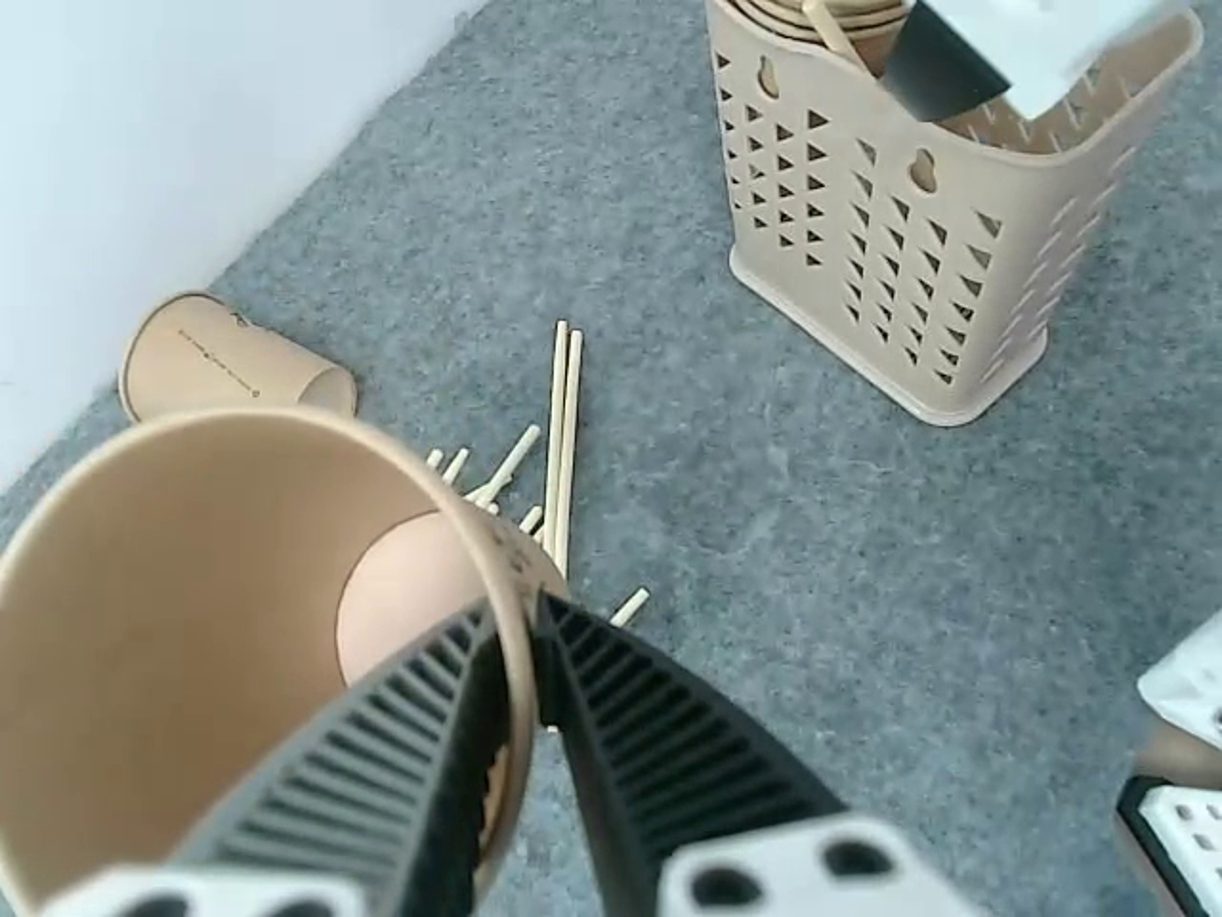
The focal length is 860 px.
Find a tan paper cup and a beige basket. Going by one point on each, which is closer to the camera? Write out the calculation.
Tan paper cup: at (197, 354), depth ≈ 40.0 cm
Beige basket: at (923, 247), depth ≈ 29.1 cm
Comparison: 29.1 < 40.0
Answer: beige basket
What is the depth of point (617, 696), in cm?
10.3
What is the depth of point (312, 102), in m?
0.498
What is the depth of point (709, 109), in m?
0.479
